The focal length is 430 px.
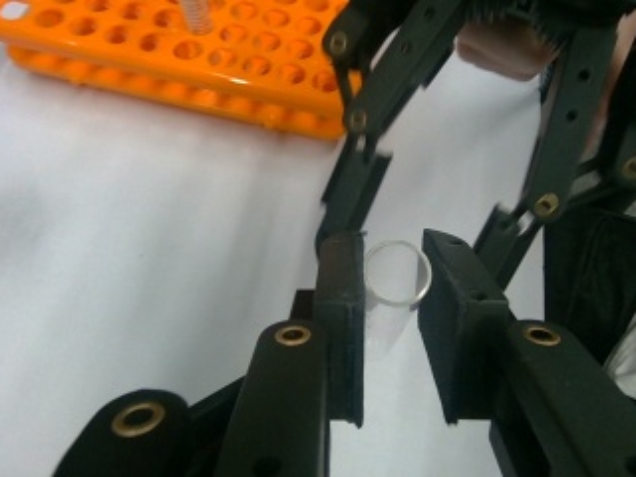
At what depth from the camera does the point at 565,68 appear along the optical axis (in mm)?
103

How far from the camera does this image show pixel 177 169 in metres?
0.30

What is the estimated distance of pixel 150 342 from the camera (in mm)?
254

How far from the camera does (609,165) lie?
0.11 metres

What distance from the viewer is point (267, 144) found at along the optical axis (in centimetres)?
30.8

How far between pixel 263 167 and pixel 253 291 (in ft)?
0.29

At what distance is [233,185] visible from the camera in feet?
0.97

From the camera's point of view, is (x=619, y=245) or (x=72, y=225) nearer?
(x=72, y=225)

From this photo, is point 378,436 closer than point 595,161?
No

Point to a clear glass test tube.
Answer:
(398,273)

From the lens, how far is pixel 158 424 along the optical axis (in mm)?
57

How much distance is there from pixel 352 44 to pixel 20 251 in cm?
24.6

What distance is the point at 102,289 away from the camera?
0.27 meters

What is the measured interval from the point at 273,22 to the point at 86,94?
0.469 feet

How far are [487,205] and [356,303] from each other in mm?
249

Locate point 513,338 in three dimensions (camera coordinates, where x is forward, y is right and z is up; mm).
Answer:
(68, 32, -16)

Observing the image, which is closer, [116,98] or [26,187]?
[26,187]

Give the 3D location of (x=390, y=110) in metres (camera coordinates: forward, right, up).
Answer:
(0.127, 0.022, 0.038)
